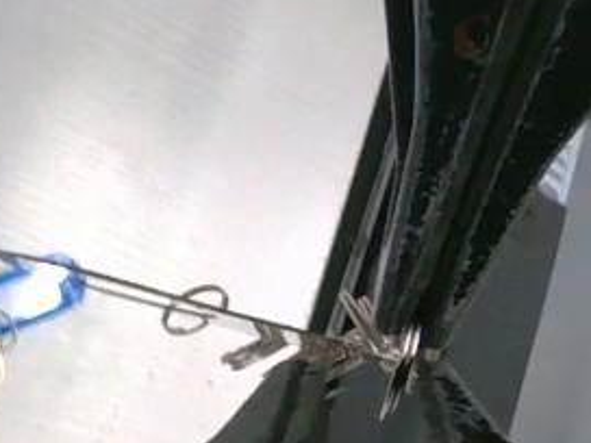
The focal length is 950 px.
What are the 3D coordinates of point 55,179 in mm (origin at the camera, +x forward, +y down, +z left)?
(388, -16, 95)

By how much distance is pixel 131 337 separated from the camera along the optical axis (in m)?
0.40

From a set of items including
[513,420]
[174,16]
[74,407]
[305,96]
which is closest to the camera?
[74,407]

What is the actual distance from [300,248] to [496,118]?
0.33 m

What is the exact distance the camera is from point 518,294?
1.784 ft

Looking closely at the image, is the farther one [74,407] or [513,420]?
[513,420]

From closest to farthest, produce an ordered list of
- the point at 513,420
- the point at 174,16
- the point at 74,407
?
the point at 74,407
the point at 174,16
the point at 513,420

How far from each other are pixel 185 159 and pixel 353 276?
0.10 metres

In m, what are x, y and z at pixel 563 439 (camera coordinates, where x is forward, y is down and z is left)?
(0.567, 0.135, -0.167)

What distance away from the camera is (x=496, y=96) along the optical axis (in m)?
0.13

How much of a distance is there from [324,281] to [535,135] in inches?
13.32

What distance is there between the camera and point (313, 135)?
46.4cm

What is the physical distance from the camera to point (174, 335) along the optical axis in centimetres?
41.6

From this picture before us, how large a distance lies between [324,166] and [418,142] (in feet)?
1.09

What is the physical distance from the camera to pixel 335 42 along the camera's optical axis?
47.3 cm

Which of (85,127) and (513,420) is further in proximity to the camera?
(513,420)

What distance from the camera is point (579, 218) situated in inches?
22.94

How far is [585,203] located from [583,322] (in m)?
0.08

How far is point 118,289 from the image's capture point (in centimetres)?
40.2

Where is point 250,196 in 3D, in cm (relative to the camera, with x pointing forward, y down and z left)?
(44.1, -1.1, 1.9)

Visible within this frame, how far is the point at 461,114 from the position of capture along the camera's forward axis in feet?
0.42

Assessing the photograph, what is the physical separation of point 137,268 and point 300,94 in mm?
119
